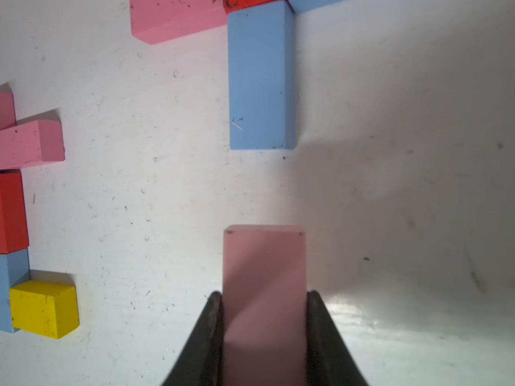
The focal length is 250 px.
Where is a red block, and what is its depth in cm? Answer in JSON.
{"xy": [3, 197], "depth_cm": 20.4}
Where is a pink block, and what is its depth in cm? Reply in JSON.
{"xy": [265, 252], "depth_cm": 8.4}
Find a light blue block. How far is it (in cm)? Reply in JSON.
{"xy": [260, 27], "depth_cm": 11.2}
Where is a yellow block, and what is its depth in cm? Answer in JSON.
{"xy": [43, 303], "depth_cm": 18.5}
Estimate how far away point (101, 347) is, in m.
0.18
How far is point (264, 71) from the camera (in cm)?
11.2
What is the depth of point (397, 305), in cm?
10.9
